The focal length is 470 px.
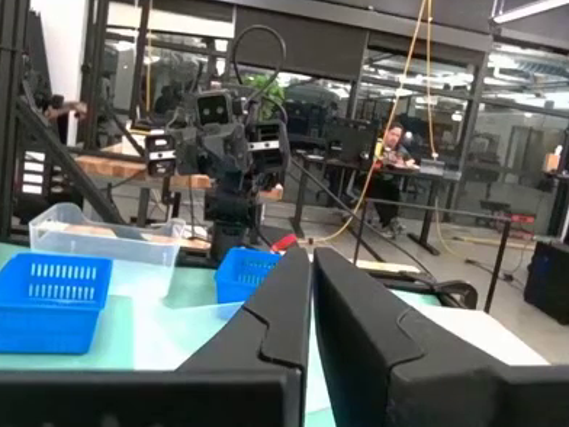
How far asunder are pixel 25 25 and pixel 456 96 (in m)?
4.13

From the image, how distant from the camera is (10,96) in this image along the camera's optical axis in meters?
0.68

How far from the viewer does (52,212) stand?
0.72 metres

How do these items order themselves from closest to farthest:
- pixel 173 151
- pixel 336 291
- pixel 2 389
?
pixel 2 389 → pixel 336 291 → pixel 173 151

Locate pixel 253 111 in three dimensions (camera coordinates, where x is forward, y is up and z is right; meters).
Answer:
(0.660, 0.144, -0.044)

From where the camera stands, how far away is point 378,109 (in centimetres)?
418.1

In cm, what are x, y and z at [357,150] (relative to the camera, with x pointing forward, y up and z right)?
(379.2, 50.8, 58.3)

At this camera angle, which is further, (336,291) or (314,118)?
(314,118)

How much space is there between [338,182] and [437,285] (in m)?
3.13

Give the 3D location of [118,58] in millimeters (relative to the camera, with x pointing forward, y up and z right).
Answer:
(3704, 1233, -1325)

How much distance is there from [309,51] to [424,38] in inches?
40.64

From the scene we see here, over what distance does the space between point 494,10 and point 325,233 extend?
2.52 m

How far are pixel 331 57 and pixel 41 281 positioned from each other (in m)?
3.83

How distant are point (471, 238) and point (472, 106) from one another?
119.2 cm

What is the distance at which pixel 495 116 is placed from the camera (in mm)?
4315

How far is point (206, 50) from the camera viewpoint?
4078 mm

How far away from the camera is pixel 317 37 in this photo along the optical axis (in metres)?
4.00

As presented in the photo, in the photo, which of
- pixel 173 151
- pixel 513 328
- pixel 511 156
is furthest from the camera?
pixel 511 156

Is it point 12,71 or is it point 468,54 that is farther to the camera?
point 468,54

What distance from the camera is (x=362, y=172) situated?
379.8 cm

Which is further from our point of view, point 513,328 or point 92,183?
point 513,328

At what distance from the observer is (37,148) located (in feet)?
2.53

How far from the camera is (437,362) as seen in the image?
61mm
